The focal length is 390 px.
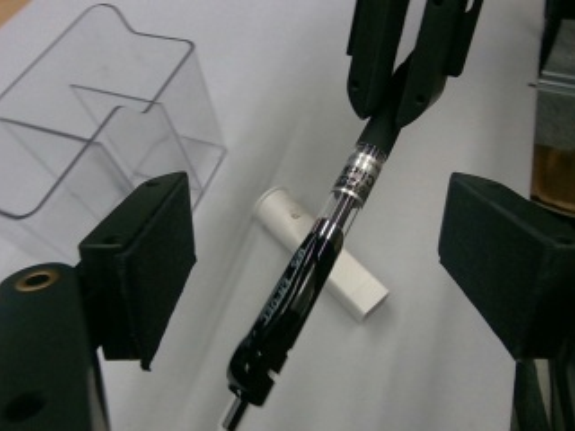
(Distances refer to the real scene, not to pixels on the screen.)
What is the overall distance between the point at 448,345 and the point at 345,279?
0.063 m

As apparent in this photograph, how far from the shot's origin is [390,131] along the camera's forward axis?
0.131 metres

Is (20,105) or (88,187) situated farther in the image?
(20,105)

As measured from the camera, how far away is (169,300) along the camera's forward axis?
9.2 cm

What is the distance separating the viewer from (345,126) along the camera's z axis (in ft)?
0.932

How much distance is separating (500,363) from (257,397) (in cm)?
14.8

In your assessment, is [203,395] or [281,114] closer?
[203,395]

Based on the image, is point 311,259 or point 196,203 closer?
point 311,259

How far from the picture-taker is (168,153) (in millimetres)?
213

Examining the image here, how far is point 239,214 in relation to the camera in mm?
256

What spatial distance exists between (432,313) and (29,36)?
445 mm

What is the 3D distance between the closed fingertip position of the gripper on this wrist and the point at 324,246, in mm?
9

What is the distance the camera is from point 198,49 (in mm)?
349

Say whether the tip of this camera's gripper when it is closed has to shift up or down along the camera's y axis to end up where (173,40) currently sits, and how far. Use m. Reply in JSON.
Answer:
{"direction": "up", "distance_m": 0.098}

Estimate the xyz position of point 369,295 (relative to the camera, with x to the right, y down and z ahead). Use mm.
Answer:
(42, 41, 200)

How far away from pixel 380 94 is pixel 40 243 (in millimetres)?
145

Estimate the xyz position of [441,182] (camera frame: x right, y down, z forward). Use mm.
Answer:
(100, -21, 252)

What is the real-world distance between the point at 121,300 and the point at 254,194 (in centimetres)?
19.2

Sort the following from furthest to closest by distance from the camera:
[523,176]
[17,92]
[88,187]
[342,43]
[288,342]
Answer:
1. [342,43]
2. [523,176]
3. [17,92]
4. [88,187]
5. [288,342]

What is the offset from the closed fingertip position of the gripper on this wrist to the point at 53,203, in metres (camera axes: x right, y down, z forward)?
(-0.101, -0.007, 0.038)

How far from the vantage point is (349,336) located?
0.209 metres

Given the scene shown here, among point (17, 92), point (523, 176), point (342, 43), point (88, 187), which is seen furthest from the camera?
point (342, 43)

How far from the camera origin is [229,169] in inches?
10.85

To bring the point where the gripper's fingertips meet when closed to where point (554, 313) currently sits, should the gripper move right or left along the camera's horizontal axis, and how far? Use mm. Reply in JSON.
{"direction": "right", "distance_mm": 40}

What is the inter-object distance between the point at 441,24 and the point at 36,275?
0.381ft

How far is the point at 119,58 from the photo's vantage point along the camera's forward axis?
0.773 ft

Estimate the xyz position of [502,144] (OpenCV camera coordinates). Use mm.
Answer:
(145, -48, 261)
